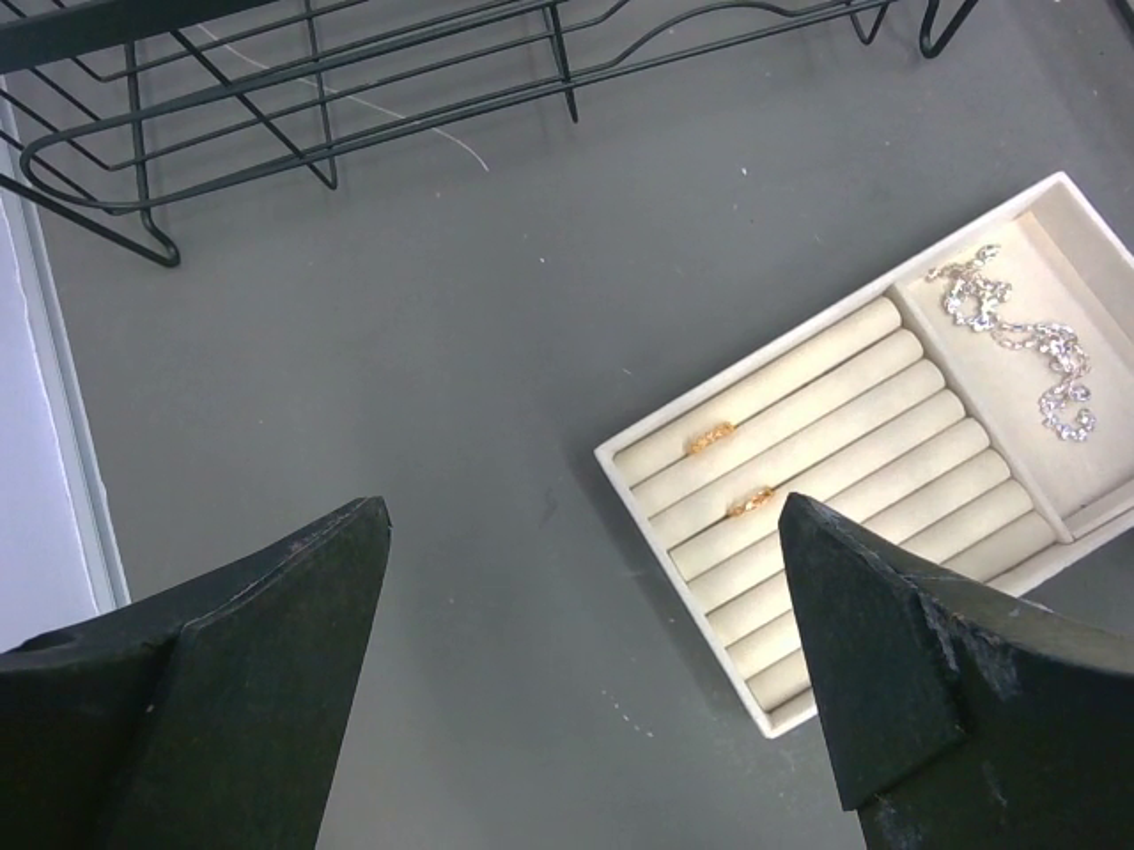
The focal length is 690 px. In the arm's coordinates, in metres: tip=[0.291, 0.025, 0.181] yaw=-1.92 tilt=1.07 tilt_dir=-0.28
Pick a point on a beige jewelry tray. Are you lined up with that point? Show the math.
Beige jewelry tray: pixel (1065, 264)
Spot straight below the gripper: (630, 541)
Error right in the image ≈ 0.194 m
Error up in the image ≈ 0.120 m
Image right, in the arm's axes = (cos(yaw), sin(yaw)) = (cos(-1.92), sin(-1.92)) = (-0.342, -0.940)
Image up, in the arm's axes = (-sin(yaw), cos(yaw)) = (0.940, -0.342)
Move = error right * image right + error up * image up = 0.194 * (-0.342, -0.940) + 0.120 * (0.940, -0.342) = (0.046, -0.223) m
Goal = tip + move = (0.291, 0.025) + (0.046, -0.223) = (0.337, -0.198) m
Distance to move = sqrt(0.046^2 + (-0.223)^2) = 0.228 m
Lined up (within 0.02 m)? 0.228 >= 0.02, so no
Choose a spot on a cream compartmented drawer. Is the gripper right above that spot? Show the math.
Cream compartmented drawer: pixel (883, 411)
Spot straight below the gripper: (630, 541)
Error right in the image ≈ 0.108 m
Error up in the image ≈ 0.053 m
Image right, in the arm's axes = (cos(yaw), sin(yaw)) = (cos(-1.92), sin(-1.92)) = (-0.342, -0.940)
Image up, in the arm's axes = (-sin(yaw), cos(yaw)) = (0.940, -0.342)
Move = error right * image right + error up * image up = 0.108 * (-0.342, -0.940) + 0.053 * (0.940, -0.342) = (0.013, -0.120) m
Goal = tip + move = (0.291, 0.025) + (0.013, -0.120) = (0.304, -0.095) m
Distance to move = sqrt(0.013^2 + (-0.120)^2) = 0.121 m
Lined up (within 0.02 m)? 0.121 >= 0.02, so no
